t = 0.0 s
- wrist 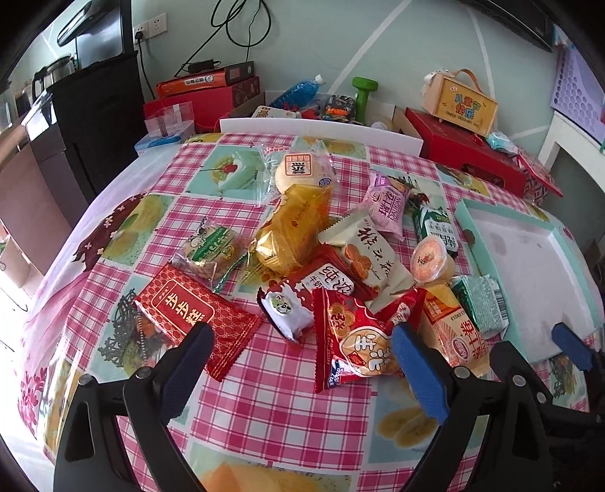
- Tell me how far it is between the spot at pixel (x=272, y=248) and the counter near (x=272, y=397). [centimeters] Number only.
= 11.0
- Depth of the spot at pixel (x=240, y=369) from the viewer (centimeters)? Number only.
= 15.5
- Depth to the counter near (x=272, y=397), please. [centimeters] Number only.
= 14.3
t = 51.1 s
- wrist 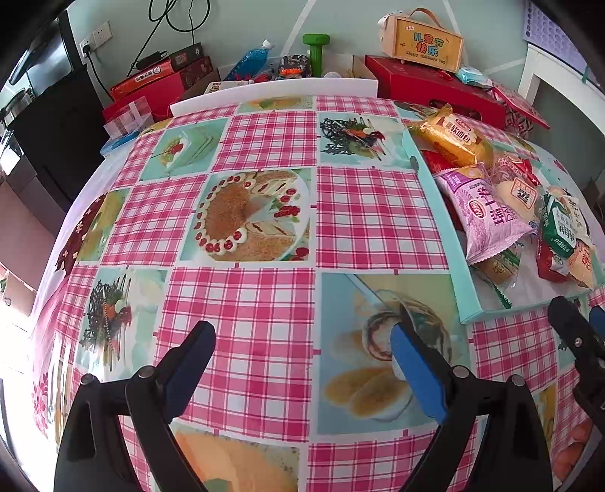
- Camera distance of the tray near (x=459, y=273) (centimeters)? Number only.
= 14.5
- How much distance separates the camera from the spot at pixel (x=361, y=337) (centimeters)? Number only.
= 14.7
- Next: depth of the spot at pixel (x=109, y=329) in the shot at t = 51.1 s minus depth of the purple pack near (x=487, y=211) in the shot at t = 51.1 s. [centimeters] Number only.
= 3.3
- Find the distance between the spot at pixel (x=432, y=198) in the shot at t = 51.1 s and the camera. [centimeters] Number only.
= 18.6
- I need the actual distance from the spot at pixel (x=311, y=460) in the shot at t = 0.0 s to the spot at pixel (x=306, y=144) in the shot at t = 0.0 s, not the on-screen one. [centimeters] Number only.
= 39.1
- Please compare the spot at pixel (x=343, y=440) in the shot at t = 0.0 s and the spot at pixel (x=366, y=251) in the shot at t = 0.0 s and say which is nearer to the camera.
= spot at pixel (x=343, y=440) in the shot at t = 0.0 s
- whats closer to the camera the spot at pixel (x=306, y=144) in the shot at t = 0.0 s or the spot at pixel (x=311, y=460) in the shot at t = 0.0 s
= spot at pixel (x=311, y=460) in the shot at t = 0.0 s
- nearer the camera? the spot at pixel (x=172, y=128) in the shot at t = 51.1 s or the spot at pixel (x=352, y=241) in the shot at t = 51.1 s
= spot at pixel (x=352, y=241) in the shot at t = 51.1 s
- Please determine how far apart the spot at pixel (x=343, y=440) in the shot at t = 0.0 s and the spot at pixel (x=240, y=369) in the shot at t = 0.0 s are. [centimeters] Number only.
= 9.1
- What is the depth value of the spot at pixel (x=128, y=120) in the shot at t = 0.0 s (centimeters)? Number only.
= 42.8
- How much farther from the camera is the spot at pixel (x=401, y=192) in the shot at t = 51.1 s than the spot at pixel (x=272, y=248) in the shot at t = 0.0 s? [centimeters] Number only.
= 3.6
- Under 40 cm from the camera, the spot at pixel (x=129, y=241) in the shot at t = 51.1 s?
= Yes.
